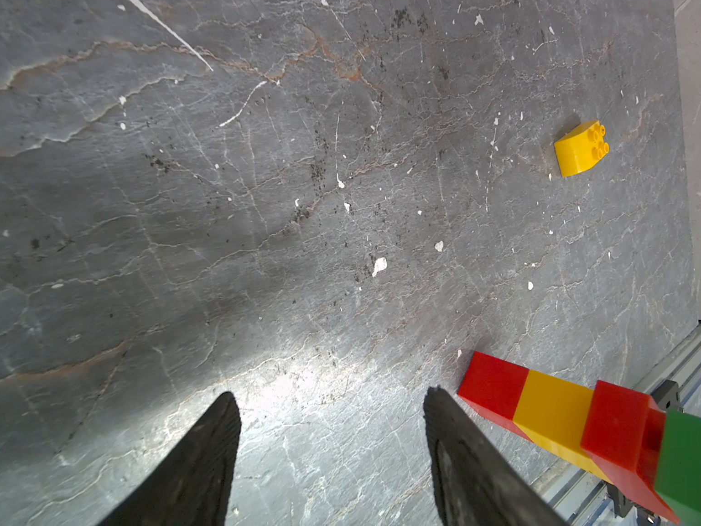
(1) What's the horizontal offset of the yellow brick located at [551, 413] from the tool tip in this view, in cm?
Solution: Right by 11.8 cm.
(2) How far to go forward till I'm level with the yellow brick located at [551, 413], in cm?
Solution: 4.5 cm.
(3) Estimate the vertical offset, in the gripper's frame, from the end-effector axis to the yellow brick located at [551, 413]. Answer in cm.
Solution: Down by 6.4 cm.
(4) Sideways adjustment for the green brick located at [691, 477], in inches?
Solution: Right by 5.4 in.
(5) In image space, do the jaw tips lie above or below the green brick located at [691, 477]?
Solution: Above.
